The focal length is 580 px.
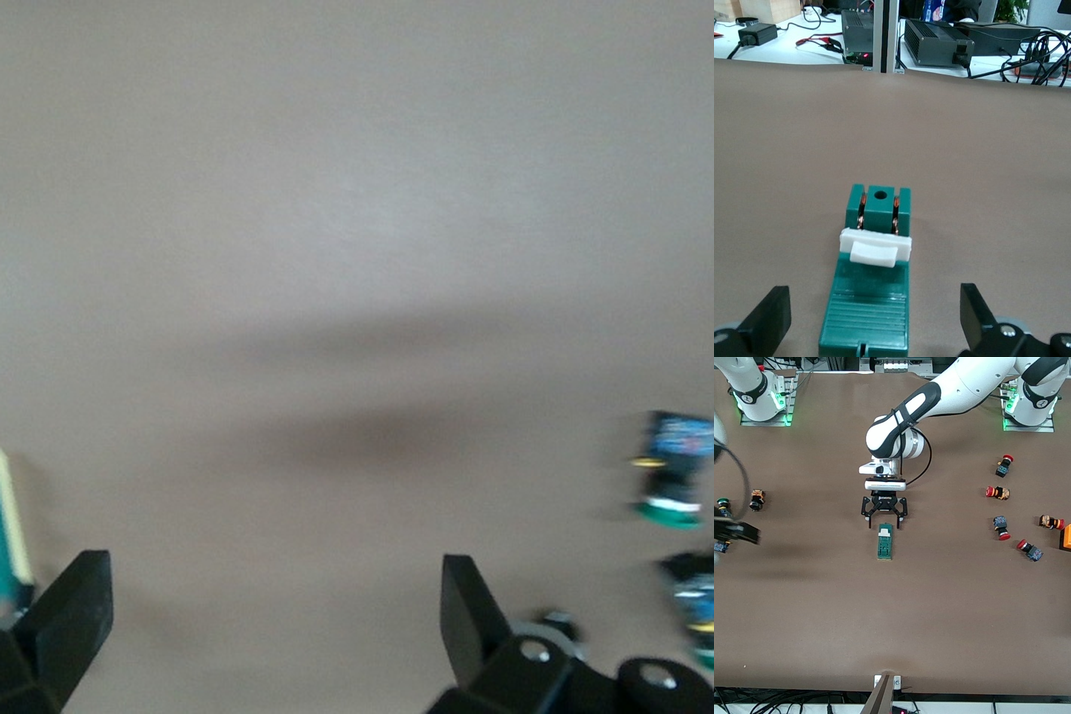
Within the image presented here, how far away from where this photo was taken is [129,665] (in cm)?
48.8

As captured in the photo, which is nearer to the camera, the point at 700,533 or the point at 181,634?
the point at 700,533

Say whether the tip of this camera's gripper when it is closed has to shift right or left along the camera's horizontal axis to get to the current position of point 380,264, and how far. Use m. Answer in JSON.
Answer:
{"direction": "right", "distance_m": 0.038}

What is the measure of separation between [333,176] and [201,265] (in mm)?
119

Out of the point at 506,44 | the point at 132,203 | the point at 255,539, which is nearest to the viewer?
the point at 506,44

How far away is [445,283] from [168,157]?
225mm

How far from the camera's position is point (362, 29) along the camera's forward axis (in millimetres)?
401

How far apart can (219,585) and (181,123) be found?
36.7cm

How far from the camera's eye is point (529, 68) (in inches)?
15.77

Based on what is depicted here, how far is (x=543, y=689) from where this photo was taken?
0.097 meters

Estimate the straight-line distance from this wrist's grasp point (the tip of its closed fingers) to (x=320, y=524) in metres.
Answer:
0.306

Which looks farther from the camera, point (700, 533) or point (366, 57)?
point (700, 533)

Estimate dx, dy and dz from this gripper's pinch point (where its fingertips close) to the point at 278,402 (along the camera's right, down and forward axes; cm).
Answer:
(-4.0, -2.5, 28.2)

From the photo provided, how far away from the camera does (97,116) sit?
0.417 m

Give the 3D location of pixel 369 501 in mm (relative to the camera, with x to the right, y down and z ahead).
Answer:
(9, 114, 454)

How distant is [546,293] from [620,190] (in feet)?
0.279

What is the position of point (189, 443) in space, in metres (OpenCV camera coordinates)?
(-0.134, 0.070, 0.453)

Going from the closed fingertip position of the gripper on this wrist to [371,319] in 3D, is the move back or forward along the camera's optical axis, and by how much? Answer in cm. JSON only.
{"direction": "forward", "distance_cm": 26.9}

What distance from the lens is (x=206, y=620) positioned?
0.478 metres

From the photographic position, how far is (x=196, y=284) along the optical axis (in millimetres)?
433

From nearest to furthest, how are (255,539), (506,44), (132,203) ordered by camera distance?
(506,44), (132,203), (255,539)

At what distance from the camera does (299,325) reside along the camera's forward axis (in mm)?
435

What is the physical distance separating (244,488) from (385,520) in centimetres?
11.5

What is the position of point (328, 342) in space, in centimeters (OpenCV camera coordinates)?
(-2.2, -1.1, 43.6)

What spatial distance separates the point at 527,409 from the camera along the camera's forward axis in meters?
0.437

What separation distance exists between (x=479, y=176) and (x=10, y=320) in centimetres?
37.9

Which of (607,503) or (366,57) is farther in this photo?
(607,503)
